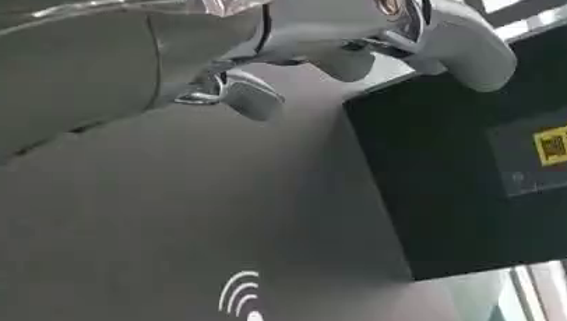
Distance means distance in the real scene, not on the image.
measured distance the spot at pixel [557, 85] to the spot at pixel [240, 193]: 19.8 cm
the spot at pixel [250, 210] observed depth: 34.1 cm
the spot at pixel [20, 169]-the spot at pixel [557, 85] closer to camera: The spot at pixel [20, 169]
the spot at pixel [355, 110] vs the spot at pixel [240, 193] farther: The spot at pixel [355, 110]
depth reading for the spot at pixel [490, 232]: 40.1 cm
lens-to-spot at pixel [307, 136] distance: 40.0 cm
